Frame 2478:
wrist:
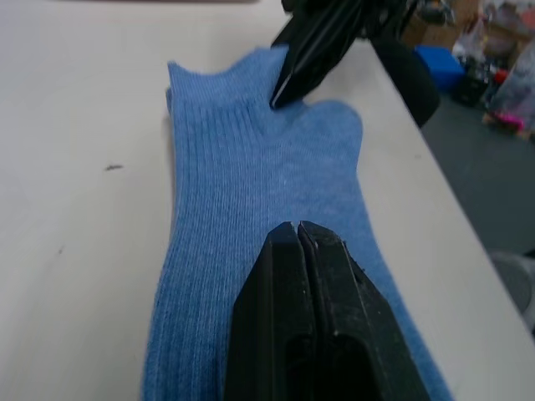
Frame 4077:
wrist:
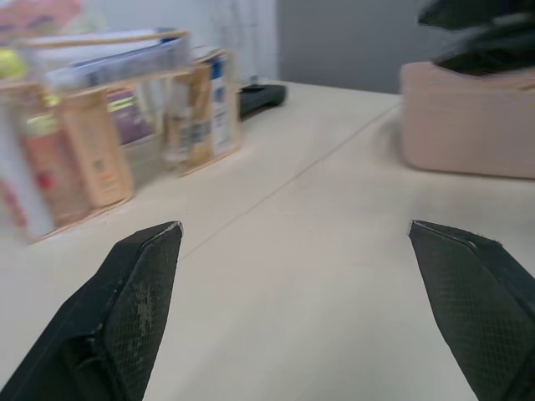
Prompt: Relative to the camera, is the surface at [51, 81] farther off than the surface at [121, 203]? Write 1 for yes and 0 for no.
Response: 0

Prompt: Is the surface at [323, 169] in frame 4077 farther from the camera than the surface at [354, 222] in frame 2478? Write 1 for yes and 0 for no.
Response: 1

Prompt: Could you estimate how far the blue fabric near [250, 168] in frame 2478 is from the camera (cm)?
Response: About 13.7 centimetres.

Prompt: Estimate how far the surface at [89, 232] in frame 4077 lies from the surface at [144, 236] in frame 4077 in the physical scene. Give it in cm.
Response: About 29.5 centimetres.

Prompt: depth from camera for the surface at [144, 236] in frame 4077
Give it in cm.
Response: About 7.9 centimetres.

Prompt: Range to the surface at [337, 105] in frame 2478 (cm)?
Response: About 17.5 centimetres.

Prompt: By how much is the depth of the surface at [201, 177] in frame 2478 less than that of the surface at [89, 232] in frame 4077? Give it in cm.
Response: 20.3 centimetres.

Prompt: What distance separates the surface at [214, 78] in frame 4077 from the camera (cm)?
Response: About 40.5 centimetres.

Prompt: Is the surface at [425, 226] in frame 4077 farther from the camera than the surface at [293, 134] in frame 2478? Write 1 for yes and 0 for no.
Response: 0

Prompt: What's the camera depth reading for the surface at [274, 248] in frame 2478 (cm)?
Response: About 7.4 centimetres.

